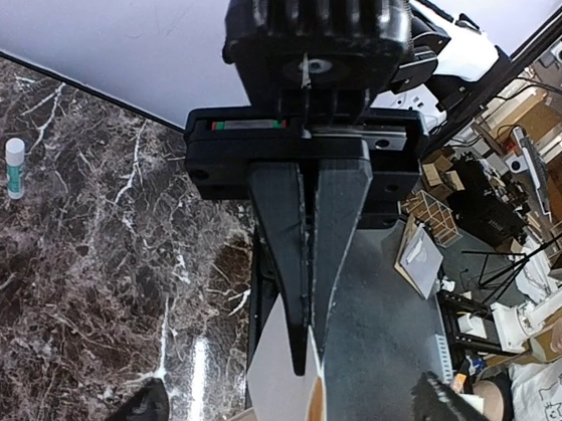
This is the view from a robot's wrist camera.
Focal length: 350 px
How far away from the viewer does point (531, 112) sit? 383 centimeters
How far away from the viewer does point (357, 258) sit? 68 centimeters
How far away from the viewer does point (479, 290) sit? 268 centimeters
How far away from the viewer does point (516, 197) sit? 322 centimeters
How far away from the viewer does point (332, 248) sit? 12 centimeters
